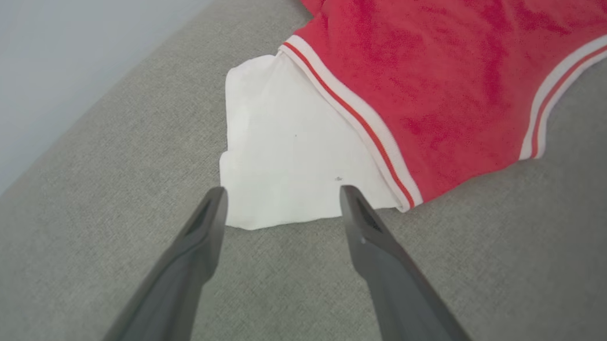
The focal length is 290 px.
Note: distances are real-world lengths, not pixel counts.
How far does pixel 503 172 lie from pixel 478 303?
8.5cm

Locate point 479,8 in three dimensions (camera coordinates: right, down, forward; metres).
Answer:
(0.136, -0.125, 0.215)

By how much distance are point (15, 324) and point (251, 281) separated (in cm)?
19.5

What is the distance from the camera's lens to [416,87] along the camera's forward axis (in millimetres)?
201

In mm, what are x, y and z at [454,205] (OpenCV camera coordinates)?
(97, 22, 191)

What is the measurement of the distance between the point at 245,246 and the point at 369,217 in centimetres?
12.7

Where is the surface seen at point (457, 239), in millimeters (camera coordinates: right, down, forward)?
(95, 43, 185)

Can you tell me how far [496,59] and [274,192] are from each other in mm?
184

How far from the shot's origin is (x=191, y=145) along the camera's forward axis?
0.764 ft

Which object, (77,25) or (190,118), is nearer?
(190,118)

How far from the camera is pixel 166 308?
0.062m

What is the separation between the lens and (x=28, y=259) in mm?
224

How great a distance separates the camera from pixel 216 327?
0.182 meters

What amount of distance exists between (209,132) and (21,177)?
209 mm

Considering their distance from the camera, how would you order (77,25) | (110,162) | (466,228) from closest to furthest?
(466,228) → (110,162) → (77,25)

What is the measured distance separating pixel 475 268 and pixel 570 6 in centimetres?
21.3

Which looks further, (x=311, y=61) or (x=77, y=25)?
(x=77, y=25)

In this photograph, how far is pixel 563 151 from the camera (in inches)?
7.80

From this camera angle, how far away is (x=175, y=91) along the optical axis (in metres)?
0.262

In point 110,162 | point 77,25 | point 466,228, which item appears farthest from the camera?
point 77,25

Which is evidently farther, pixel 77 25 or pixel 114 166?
pixel 77 25

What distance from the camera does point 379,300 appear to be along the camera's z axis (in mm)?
75

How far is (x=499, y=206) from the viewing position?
0.190 m
